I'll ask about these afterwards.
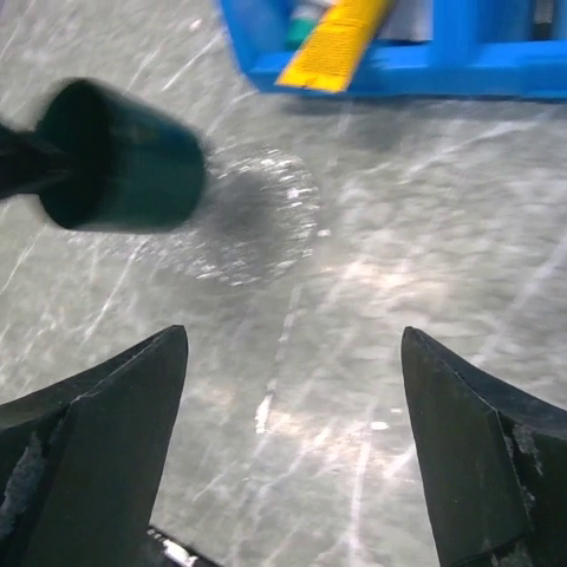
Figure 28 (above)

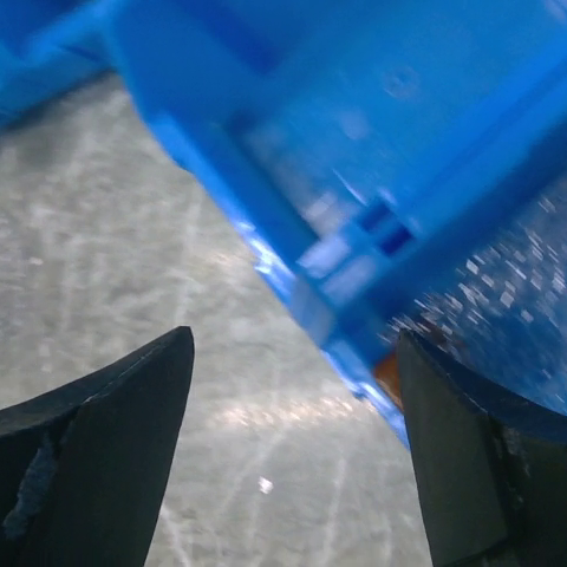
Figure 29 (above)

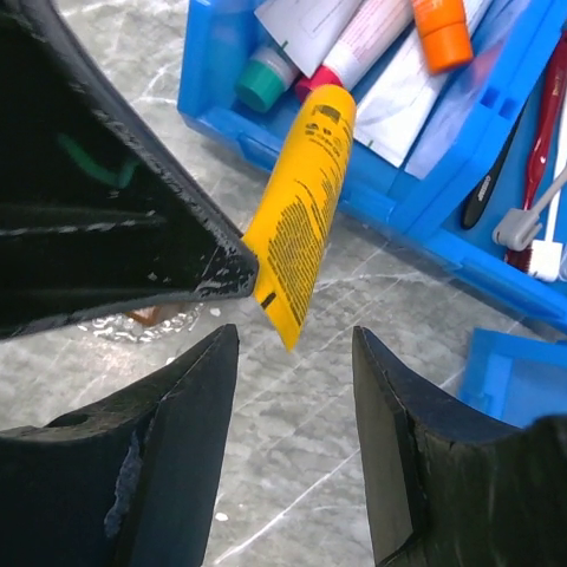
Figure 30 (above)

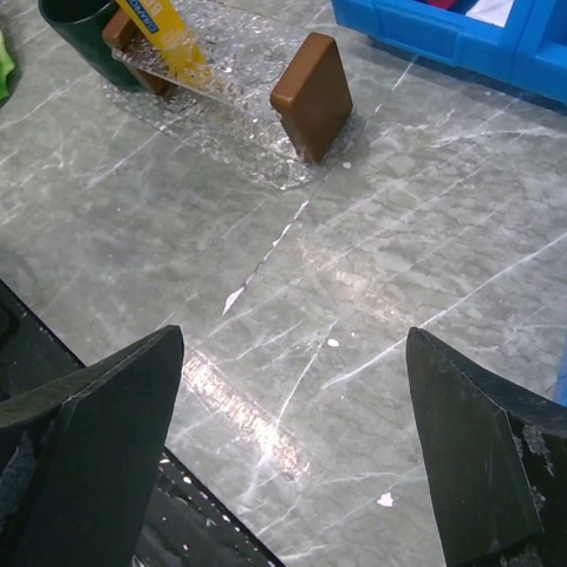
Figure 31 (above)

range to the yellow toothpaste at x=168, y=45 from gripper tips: 0.313 m
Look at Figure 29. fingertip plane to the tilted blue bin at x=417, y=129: 0.143 m
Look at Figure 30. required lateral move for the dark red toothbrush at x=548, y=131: right
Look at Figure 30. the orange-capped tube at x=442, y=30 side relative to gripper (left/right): right
